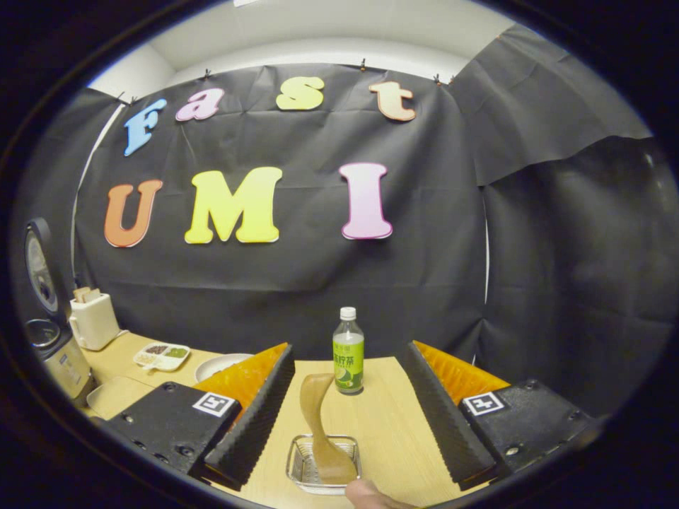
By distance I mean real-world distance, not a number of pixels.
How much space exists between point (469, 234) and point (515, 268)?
0.208m

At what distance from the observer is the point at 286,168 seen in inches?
27.45

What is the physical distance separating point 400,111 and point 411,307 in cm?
83.3

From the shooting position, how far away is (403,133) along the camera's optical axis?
69.3cm

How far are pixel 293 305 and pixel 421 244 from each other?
1.521 ft

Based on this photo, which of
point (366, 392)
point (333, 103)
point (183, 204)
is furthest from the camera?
point (333, 103)

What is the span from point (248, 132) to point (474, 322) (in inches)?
44.15

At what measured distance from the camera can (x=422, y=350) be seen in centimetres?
12.5

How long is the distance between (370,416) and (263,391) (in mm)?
347

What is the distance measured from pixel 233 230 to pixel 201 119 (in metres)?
0.565

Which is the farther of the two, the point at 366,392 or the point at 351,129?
the point at 351,129

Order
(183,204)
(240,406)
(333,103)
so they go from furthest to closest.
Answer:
1. (333,103)
2. (183,204)
3. (240,406)

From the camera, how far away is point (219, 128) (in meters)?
0.637

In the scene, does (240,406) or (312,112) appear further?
(312,112)

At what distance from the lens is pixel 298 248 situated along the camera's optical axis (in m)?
0.689

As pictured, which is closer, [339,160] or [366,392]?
[366,392]

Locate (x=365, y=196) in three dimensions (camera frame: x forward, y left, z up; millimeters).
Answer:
(688, -80, 208)

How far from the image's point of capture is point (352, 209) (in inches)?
27.04

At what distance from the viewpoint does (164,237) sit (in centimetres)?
61.5

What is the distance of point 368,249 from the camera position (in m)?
0.696

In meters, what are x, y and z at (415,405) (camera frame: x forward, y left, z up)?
(0.317, -0.141, -0.321)

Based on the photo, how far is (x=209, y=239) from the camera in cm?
65.7

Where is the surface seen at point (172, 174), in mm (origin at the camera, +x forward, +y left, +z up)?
(620, 625, 343)
